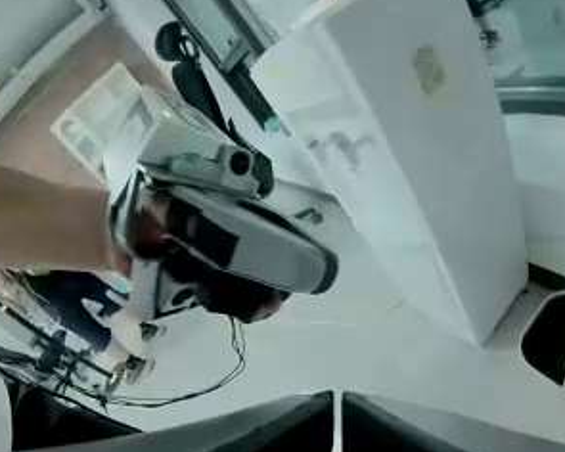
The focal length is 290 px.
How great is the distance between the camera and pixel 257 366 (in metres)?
1.162

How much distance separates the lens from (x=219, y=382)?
1.243 meters

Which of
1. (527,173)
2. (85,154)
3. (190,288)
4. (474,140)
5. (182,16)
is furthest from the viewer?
(85,154)

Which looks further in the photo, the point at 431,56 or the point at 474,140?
the point at 474,140

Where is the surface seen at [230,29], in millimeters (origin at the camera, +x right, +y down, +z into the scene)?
(-392, -1338, 1843)

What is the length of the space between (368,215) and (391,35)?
1.185 ft

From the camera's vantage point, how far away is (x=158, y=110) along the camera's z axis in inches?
7.09

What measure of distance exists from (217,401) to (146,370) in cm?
83.9

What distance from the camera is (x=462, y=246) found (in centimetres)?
47.7

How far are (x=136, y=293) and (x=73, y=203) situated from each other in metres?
0.090

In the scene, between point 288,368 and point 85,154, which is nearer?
point 288,368

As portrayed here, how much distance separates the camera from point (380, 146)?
0.380 meters

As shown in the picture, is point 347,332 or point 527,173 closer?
point 527,173

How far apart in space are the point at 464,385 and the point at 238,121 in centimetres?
261.5

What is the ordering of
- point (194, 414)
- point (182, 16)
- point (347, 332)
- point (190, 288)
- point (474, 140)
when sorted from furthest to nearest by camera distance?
point (182, 16) > point (194, 414) > point (347, 332) > point (474, 140) > point (190, 288)

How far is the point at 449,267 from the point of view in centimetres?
47.9

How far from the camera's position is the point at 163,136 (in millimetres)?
177

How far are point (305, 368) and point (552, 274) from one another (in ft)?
2.895

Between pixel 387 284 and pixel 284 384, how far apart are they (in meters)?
0.552

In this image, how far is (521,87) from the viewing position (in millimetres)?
659

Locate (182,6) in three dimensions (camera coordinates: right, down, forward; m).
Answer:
(-0.878, -1.801, 2.134)

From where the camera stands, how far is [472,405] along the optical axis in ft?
1.817

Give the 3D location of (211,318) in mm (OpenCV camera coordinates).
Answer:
(-428, 536, 1665)
